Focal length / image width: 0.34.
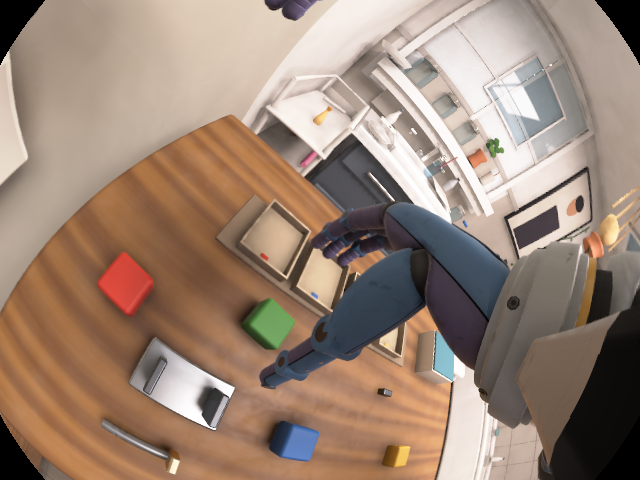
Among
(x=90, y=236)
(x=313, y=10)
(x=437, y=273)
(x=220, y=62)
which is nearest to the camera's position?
(x=437, y=273)

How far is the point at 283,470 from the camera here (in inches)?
6.25

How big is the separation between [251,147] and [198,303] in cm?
27.9

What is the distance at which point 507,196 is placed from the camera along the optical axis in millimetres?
1520

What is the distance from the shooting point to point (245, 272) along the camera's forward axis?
0.260m

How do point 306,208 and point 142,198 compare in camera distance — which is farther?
point 306,208

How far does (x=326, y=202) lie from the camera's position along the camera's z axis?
0.431 m

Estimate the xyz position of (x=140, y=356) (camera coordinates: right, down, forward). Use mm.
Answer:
(-172, 112, 140)

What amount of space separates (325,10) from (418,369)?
3.018 feet

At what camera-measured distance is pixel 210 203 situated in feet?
0.866

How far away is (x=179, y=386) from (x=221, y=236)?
0.179m

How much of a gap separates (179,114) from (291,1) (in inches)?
15.68

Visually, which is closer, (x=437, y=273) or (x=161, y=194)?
(x=437, y=273)

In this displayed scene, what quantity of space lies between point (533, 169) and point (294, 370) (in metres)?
2.310

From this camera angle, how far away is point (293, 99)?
2.873ft

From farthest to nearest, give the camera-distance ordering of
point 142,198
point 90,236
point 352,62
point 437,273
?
point 352,62, point 142,198, point 90,236, point 437,273

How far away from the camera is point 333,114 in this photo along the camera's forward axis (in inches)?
43.24

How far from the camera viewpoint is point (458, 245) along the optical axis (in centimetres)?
7.1

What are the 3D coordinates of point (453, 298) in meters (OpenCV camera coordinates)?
(0.044, 0.019, 0.061)

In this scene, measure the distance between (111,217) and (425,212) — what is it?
0.962ft

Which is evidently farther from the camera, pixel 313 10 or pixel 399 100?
pixel 399 100

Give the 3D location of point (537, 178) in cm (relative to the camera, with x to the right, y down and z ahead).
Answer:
(202.2, -57.2, 126.7)

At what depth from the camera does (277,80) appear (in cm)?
63.3
